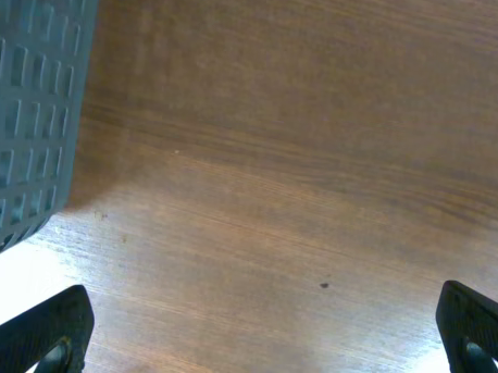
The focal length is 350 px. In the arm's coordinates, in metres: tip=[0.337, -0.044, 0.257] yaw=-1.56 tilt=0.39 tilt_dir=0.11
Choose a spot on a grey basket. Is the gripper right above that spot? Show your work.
Grey basket: at (7, 29)
Going straight down, the gripper lands at: (277, 194)
Offset right in the picture ≈ -0.174 m
Offset up in the picture ≈ 0.119 m
Picture right, in the arm's axes = (cos(yaw), sin(yaw)) = (cos(-1.56), sin(-1.56)) = (0.011, -1.000)
Picture up, in the arm's axes = (-sin(yaw), cos(yaw)) = (1.000, 0.011)
Move = offset right × picture right + offset up × picture up = -0.174 × (0.011, -1.000) + 0.119 × (1.000, 0.011) = (0.117, 0.175) m
Goal = tip + move = (0.337, -0.044) + (0.117, 0.175) = (0.454, 0.131) m
Length of the move = √(0.117² + 0.175²) = 0.211 m
Lined up (within 0.02 m)? 0.211 ≥ 0.02, so no
